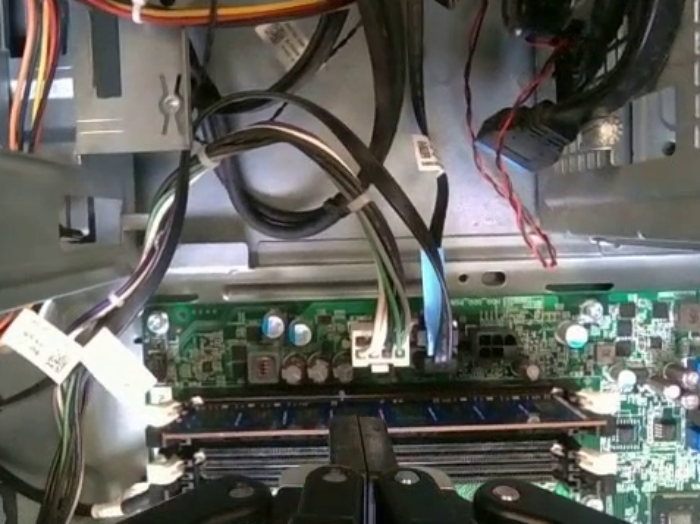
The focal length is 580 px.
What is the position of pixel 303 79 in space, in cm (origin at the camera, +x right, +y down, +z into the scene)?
(-1.5, -5.9, 18.6)

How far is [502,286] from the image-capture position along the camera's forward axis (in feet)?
0.73

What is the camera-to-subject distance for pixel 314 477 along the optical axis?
113mm

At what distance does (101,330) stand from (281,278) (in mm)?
67

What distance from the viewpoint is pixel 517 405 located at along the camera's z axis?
7.83 inches

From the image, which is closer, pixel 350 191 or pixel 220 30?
pixel 350 191

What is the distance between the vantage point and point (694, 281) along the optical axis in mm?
224

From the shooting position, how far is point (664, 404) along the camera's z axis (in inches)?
8.58

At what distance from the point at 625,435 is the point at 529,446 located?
37 millimetres

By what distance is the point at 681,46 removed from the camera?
0.13 metres

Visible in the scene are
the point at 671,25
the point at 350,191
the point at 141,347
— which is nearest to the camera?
the point at 671,25

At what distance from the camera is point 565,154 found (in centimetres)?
19.2

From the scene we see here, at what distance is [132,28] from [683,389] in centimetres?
21.6

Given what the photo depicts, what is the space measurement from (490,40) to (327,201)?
8.5cm

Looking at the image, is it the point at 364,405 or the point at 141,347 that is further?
the point at 141,347

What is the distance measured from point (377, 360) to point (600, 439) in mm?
94

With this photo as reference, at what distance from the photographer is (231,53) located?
0.21 meters

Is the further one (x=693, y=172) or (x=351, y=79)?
(x=351, y=79)

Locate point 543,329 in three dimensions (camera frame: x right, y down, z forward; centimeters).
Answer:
(7.0, 2.4, 21.5)

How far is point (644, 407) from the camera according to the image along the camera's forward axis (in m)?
0.22

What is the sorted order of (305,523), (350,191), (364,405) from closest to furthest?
1. (305,523)
2. (350,191)
3. (364,405)

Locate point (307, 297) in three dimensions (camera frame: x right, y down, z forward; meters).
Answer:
(-0.016, 0.013, 0.215)

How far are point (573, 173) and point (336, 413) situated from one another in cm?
10.9
